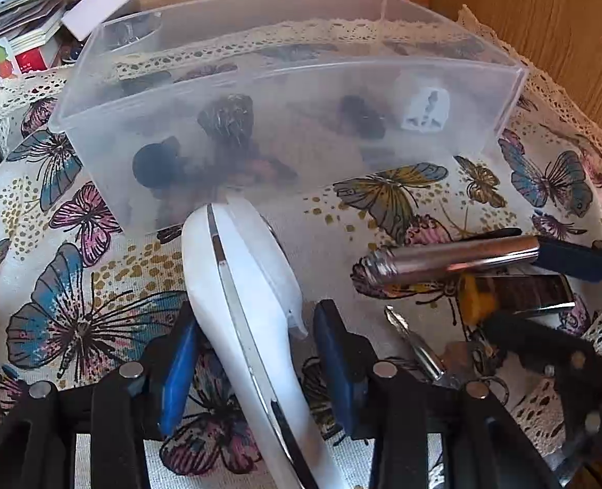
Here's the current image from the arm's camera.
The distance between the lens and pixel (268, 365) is 84mm.
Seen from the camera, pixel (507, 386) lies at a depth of 109mm.
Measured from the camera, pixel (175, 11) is 174mm away.
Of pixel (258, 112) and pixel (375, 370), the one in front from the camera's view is pixel (375, 370).
